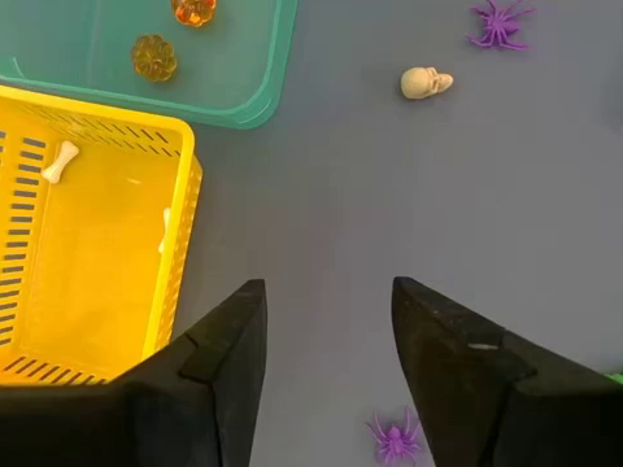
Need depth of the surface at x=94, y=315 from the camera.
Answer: Around 23.0 cm.
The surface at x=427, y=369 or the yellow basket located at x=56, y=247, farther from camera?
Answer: The yellow basket located at x=56, y=247.
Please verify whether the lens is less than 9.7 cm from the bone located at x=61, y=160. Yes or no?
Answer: No.
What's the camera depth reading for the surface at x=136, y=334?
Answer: Around 22.9 cm.
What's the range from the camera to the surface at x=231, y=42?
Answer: Around 22.5 cm.
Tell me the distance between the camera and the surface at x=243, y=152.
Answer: Around 22.7 cm.
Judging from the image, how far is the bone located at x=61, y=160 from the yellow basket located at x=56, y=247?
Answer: Around 5.0 cm.
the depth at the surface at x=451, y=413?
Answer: Around 7.7 cm.
